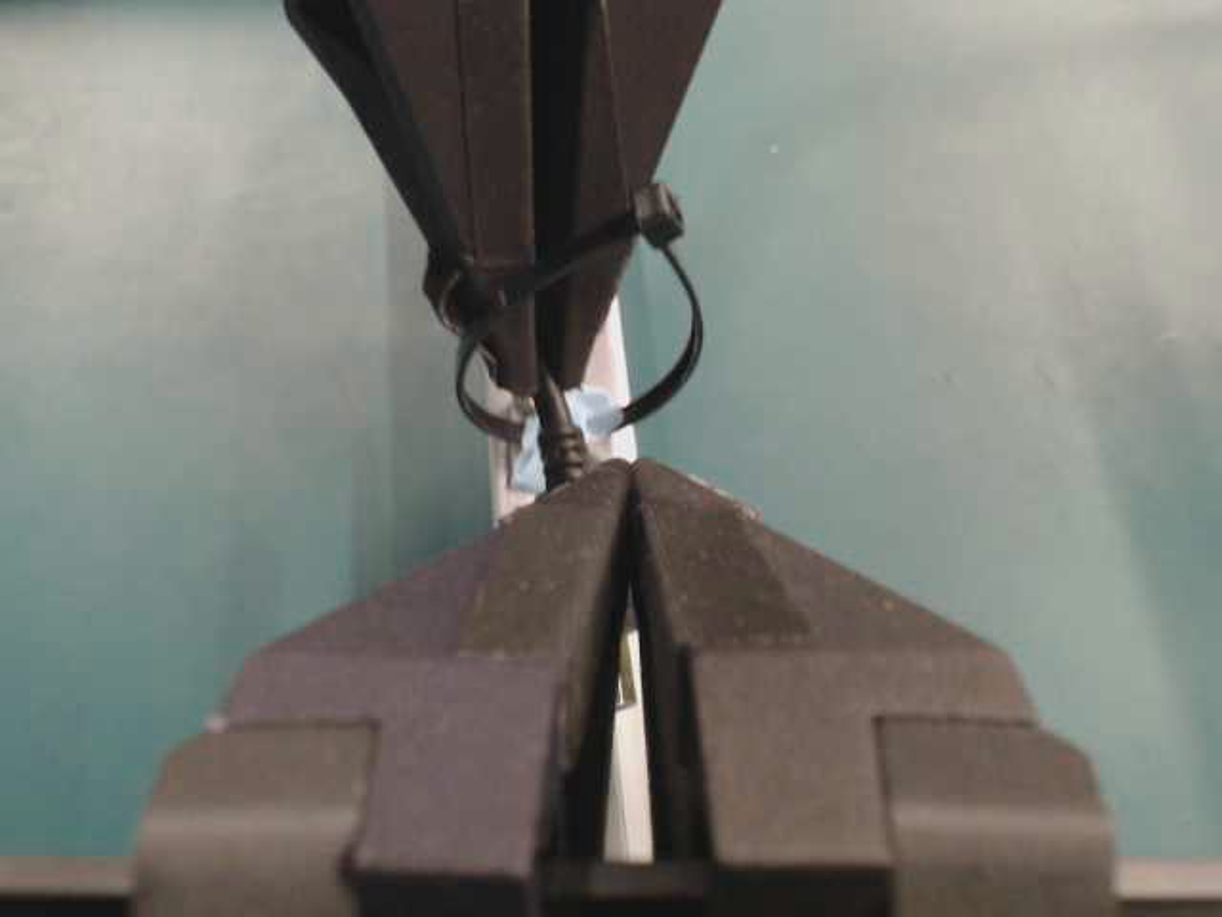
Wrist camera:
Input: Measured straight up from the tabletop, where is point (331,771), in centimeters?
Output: roughly 18.4 centimetres
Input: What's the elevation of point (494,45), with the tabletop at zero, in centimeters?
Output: roughly 11.4 centimetres
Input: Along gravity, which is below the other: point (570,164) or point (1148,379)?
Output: point (1148,379)
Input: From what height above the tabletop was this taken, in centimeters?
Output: roughly 24.4 centimetres
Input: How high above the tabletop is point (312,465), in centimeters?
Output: roughly 0.0 centimetres
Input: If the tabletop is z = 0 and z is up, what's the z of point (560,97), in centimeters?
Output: roughly 10.0 centimetres
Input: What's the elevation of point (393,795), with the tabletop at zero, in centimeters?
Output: roughly 18.4 centimetres
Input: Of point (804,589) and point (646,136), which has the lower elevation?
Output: point (646,136)
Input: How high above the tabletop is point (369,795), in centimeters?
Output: roughly 18.4 centimetres
